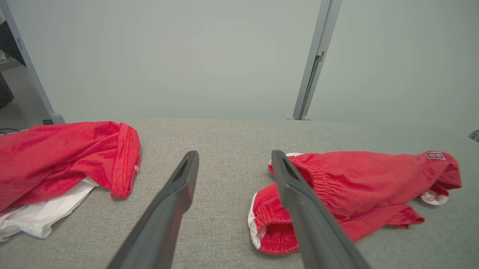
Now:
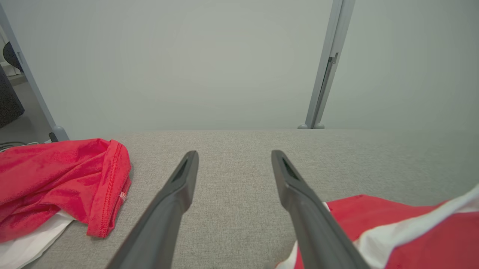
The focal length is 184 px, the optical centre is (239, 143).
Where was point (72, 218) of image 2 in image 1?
[95, 184]
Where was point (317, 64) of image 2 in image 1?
[305, 61]
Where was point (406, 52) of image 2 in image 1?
[385, 53]
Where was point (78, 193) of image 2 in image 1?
[100, 164]
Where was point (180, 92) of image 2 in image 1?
[176, 83]
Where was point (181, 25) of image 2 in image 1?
[180, 19]
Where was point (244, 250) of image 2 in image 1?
[237, 207]
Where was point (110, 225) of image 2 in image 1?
[129, 189]
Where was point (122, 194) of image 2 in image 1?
[135, 166]
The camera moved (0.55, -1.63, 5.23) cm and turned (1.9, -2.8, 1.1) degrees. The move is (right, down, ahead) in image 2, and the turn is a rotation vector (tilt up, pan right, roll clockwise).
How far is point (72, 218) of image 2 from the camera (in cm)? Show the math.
Same point in image 1: (95, 184)
Lens distortion: too large to triangulate
Depth by eye ≈ 20.0 cm
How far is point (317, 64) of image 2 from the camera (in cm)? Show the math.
Same point in image 1: (305, 61)
Lens distortion: small
Without the rotation = (305, 61) rotated by (-1.9, 2.8, -1.1) degrees = (313, 65)
Shift in x = 313 - 317 = -4 px, too small to triangulate
Depth by eye ≈ 61.6 cm
